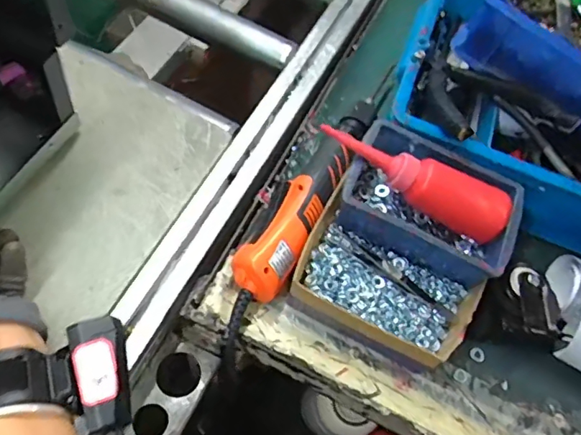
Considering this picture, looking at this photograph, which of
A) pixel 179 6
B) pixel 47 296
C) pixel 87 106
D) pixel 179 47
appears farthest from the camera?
pixel 179 47

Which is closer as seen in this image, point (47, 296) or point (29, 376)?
point (29, 376)

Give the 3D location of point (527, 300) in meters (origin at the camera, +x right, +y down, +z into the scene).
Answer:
(0.203, 0.071, 0.439)

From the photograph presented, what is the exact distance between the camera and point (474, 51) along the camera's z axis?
0.513 metres

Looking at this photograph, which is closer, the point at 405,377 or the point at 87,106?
the point at 405,377

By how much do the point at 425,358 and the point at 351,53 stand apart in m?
0.365

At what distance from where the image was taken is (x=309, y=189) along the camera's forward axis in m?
0.451

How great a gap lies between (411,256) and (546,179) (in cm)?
13.7

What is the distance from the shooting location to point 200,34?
2.145 ft

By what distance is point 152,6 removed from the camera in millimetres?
646

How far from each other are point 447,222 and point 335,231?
0.314ft

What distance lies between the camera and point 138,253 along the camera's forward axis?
45.6 centimetres

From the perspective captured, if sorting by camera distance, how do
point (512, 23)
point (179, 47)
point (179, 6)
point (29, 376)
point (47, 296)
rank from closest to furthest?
point (29, 376) < point (47, 296) < point (512, 23) < point (179, 6) < point (179, 47)

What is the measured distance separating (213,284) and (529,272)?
277mm

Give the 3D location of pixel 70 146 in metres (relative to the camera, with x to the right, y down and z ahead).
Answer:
(-0.209, -0.068, 0.489)

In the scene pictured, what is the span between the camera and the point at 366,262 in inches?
17.10

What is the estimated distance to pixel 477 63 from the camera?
0.524 meters

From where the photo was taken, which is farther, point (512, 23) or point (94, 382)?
point (512, 23)

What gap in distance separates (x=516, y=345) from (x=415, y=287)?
11.0 centimetres

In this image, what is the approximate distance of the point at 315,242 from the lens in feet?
1.442

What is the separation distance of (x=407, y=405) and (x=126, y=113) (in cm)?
38.4

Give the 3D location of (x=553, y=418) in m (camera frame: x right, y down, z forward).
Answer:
(0.222, 0.170, 0.434)

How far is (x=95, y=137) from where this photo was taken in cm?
49.9
